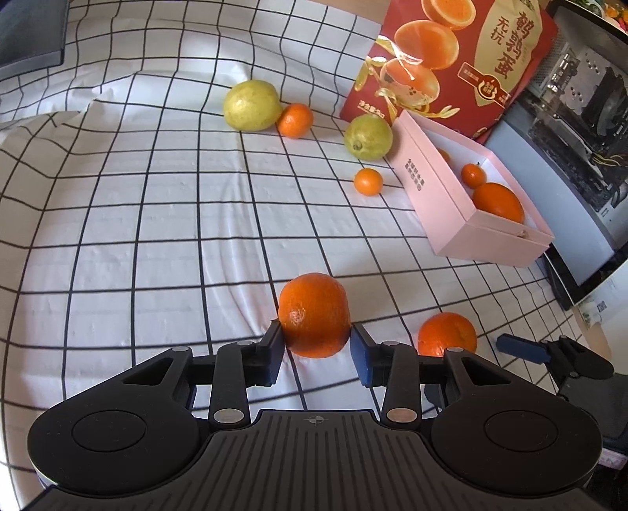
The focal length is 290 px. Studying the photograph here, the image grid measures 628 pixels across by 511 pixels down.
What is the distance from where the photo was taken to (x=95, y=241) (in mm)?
168

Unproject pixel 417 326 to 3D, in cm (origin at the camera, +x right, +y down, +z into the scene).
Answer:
(8.1, 5.3, 21.9)

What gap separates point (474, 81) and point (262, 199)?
34.5 centimetres

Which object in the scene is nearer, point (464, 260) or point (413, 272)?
point (413, 272)

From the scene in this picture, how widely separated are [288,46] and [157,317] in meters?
0.383

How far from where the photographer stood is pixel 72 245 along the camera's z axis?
0.159m

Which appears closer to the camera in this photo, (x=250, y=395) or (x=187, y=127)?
(x=250, y=395)

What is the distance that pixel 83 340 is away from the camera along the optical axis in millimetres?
129

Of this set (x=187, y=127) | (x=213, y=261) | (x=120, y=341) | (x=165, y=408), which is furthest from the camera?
(x=187, y=127)

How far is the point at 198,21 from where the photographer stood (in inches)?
10.46

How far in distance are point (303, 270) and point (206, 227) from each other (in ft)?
0.262

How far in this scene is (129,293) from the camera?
15.9 centimetres

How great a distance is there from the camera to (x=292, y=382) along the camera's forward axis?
16.3 centimetres

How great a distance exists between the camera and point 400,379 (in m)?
0.076

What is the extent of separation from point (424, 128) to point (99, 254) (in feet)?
1.334

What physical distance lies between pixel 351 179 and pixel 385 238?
0.269 feet

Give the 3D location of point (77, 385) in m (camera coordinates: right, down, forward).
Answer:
(-0.132, 0.070, 0.113)

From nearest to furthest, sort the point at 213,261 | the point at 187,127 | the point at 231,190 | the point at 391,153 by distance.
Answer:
the point at 213,261 → the point at 231,190 → the point at 187,127 → the point at 391,153

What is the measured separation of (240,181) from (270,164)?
0.044 m

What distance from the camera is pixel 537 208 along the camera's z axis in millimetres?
365

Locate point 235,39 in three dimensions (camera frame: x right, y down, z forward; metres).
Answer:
(-0.096, -0.269, 0.278)

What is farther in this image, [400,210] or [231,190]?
[400,210]

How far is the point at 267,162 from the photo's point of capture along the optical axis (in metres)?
0.281
